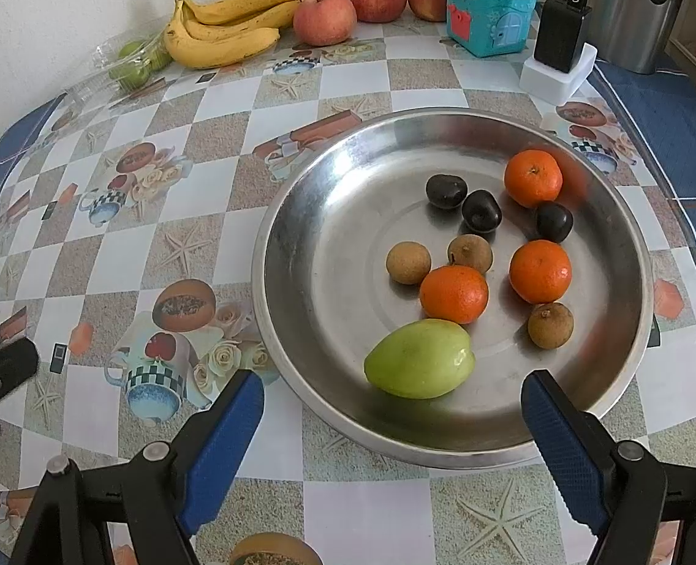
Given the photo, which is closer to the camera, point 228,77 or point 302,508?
point 302,508

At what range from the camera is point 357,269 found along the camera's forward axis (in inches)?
9.24

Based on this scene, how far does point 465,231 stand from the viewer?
23.5 cm

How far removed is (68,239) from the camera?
0.301 meters

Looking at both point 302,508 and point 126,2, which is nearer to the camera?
point 302,508

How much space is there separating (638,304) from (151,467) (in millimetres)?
228

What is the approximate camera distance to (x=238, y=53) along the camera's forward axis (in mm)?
370

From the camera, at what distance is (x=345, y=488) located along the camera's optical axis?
0.176m

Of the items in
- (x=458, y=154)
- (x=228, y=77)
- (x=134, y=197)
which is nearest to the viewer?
(x=458, y=154)

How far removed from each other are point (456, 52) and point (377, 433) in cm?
37.6

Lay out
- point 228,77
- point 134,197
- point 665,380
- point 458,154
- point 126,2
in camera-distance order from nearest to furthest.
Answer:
1. point 665,380
2. point 458,154
3. point 134,197
4. point 228,77
5. point 126,2

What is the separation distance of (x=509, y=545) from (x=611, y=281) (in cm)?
16.6

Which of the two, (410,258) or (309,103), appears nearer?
(410,258)

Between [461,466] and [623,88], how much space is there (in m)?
0.414

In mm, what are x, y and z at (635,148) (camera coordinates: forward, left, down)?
(248, -254, -121)

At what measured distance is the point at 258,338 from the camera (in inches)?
8.80

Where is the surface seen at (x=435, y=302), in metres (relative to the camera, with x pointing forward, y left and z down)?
(0.189, -0.045, 0.010)

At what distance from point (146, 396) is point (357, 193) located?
0.201m

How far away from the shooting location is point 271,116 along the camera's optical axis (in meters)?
0.320

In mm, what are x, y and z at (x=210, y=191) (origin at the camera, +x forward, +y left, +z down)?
(289, 114, -74)

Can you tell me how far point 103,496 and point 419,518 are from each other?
0.154 meters

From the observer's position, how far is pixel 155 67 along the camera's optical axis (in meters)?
0.413

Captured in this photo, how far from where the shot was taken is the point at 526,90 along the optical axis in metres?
0.295
